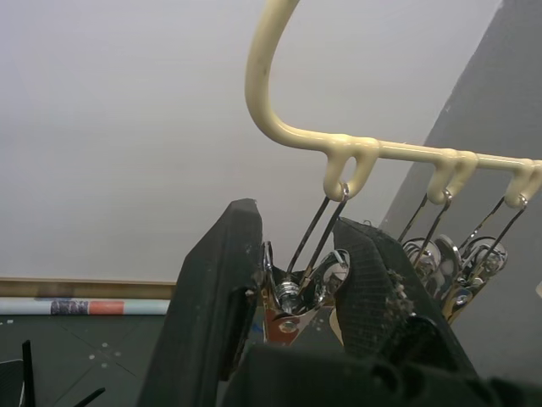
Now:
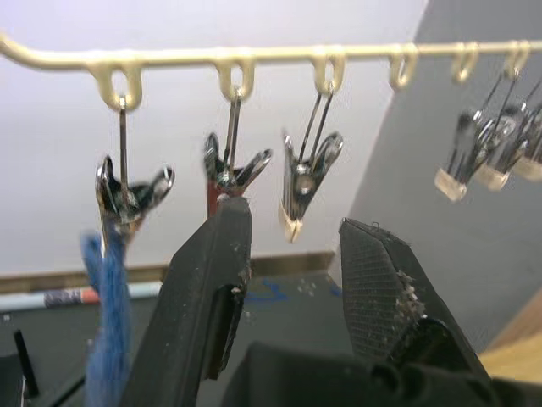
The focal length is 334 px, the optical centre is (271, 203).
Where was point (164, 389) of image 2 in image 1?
on the gripper
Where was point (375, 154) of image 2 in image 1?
hidden
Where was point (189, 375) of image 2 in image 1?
on the gripper
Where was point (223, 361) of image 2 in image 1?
on the gripper
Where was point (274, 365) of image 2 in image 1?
on the gripper
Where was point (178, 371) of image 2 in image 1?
on the gripper
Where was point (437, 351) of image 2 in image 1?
on the gripper
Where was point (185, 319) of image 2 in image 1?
on the gripper
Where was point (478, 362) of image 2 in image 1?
on the gripper
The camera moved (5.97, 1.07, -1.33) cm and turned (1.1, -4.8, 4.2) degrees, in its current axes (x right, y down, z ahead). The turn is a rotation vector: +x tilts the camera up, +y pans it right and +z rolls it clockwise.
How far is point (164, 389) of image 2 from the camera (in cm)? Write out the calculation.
Same point in image 1: it moves with the camera, so can't triangulate
Depth by eye ≈ 4.8 cm
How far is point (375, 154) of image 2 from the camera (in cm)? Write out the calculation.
Same point in image 1: hidden, so can't triangulate
Depth by eye ≈ 95.8 cm
